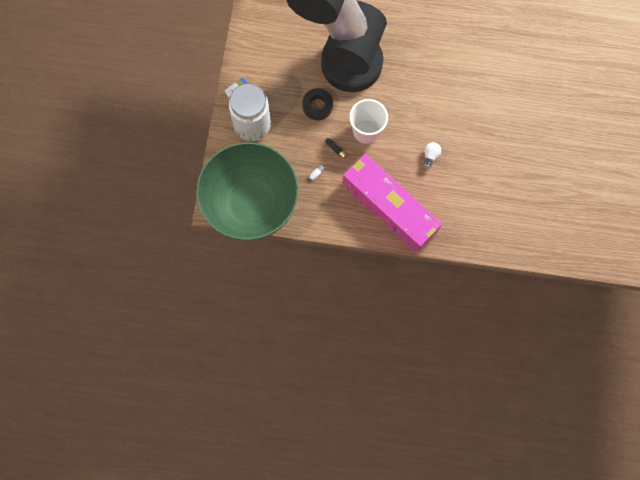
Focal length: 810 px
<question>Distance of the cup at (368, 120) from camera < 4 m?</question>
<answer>Yep</answer>
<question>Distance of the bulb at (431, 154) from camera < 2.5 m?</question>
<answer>Yep</answer>
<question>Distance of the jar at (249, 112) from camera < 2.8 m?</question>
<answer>Yep</answer>
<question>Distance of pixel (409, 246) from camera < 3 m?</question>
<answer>Yep</answer>
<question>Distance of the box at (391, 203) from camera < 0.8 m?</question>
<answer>Nope</answer>
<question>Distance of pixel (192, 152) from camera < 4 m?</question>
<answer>Yep</answer>
